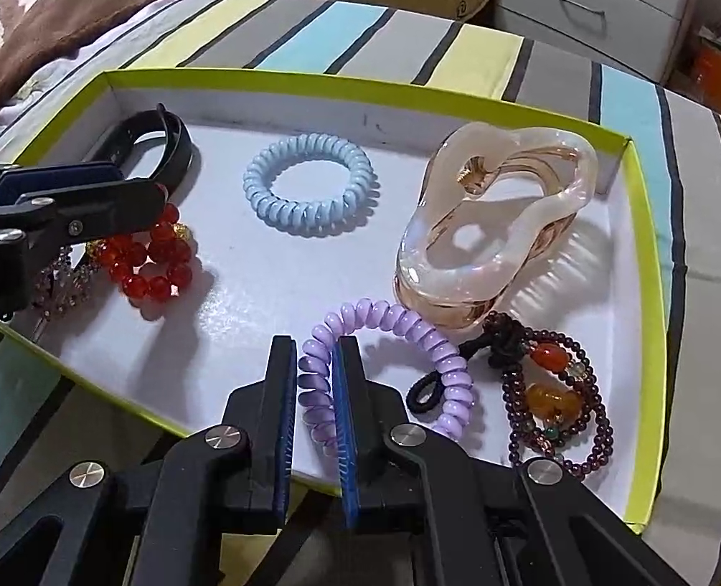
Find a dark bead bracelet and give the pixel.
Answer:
[559,405]

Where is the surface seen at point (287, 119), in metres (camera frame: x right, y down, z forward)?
(-0.034, -0.082, 0.197)

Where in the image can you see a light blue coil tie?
(310, 181)

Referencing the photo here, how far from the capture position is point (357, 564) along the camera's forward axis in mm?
115

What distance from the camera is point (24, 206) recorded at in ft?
0.31

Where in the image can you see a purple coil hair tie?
(407, 333)

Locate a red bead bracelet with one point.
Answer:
(151, 265)

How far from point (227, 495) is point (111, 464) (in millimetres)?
92

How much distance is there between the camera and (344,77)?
175 mm

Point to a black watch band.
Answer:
(169,138)

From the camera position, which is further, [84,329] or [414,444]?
[84,329]

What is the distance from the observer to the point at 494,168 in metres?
0.14

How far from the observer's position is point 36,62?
0.37m

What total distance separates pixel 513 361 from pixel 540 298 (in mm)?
35

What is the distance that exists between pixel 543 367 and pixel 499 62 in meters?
0.20

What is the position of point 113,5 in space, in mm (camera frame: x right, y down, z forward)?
(-325, -381, 430)

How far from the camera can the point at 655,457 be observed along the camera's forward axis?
0.09 m

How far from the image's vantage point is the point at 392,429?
0.09 metres

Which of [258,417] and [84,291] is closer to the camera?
[258,417]

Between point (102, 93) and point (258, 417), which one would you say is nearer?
point (258, 417)

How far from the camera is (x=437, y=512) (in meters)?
0.06

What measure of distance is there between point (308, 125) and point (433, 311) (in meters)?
0.11
